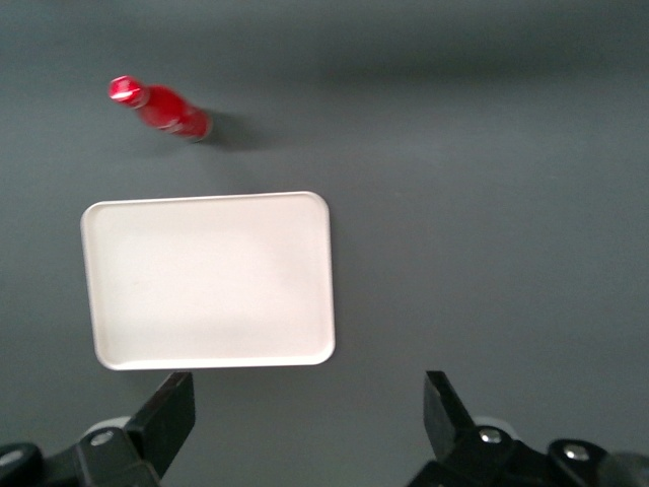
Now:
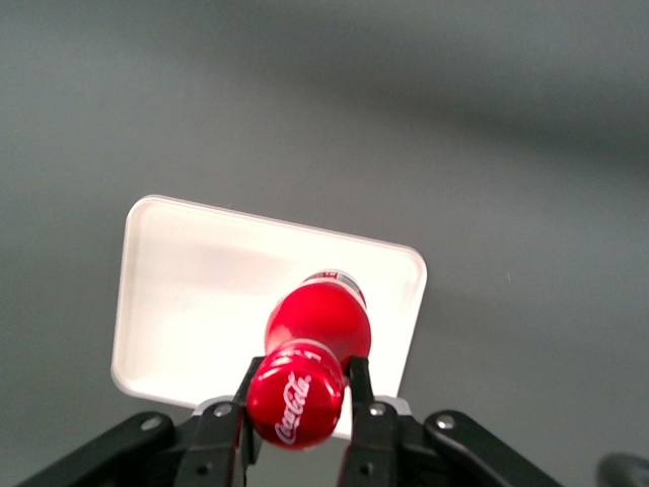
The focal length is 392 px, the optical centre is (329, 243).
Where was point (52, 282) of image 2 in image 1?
[37, 294]
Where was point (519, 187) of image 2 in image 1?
[381, 117]
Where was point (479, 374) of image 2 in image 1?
[400, 284]
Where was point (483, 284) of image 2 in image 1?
[378, 205]
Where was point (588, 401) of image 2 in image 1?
[503, 284]
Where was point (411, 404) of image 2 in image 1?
[351, 325]
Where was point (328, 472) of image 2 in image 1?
[299, 405]
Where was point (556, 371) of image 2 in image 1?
[466, 265]
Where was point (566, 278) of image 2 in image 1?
[445, 182]
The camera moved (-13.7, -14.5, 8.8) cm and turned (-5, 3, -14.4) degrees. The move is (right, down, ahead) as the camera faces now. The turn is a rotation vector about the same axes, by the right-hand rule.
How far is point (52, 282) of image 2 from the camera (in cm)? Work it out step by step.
Same point in image 1: (37, 294)
Lens distortion: small
Without the rotation = (37, 294) rotated by (5, -3, 14.4) degrees = (4, 181)
Parallax in y = 181 - 282 = -101 px
Pixels from centre = 181 - 243 = -62 px
Depth = (focal length * move down - pixels from centre * move ahead) / parallax = (392 * (-14.5) - (-62) * 8.8) / (-101) = (-5684 - (-545.6)) / (-101) = -5138.4 / (-101) = 50.9 cm
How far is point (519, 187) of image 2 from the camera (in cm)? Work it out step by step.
Same point in image 1: (381, 117)
Lens distortion: small
Without the rotation = (381, 117) rotated by (5, -3, 14.4) degrees = (396, 95)
Parallax in x = 396 - 519 = -123 px
Pixels from centre = 396 - 329 = 67 px
Depth = (focal length * move right - pixels from centre * move ahead) / parallax = (392 * (-13.7) - 67 * 8.8) / (-123) = (-5370.4 - 589.6) / (-123) = -5960 / (-123) = 48.5 cm
